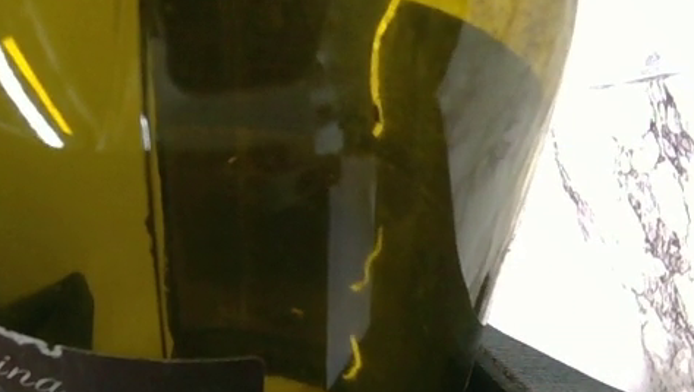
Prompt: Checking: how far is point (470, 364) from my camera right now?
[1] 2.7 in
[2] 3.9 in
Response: 2

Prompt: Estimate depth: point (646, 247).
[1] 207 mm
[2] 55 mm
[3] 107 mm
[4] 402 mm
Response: 4

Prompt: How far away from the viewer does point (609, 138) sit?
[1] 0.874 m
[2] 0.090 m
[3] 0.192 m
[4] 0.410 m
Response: 4

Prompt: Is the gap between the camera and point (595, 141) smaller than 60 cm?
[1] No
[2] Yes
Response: 2

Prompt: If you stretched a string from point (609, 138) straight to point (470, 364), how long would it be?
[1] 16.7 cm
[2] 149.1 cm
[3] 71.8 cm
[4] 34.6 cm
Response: 4

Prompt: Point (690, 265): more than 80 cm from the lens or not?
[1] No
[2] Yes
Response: 1

